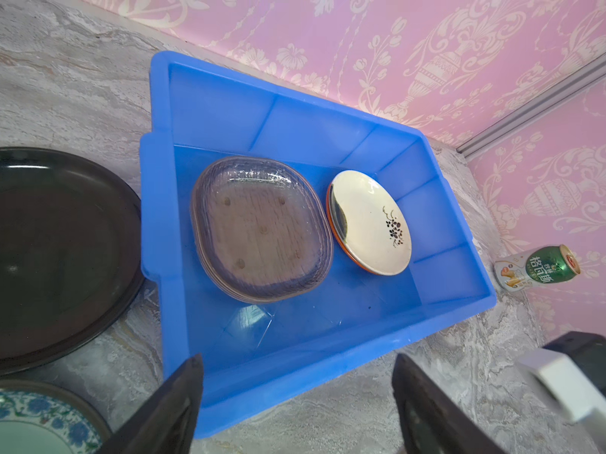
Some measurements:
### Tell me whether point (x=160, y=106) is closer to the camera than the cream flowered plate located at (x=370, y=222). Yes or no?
yes

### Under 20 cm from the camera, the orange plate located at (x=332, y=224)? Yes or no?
no

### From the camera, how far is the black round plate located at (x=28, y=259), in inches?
7.1

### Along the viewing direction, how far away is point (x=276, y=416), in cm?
23.1

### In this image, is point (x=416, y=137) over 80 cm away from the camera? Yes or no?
no

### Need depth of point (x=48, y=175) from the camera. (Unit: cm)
19.7

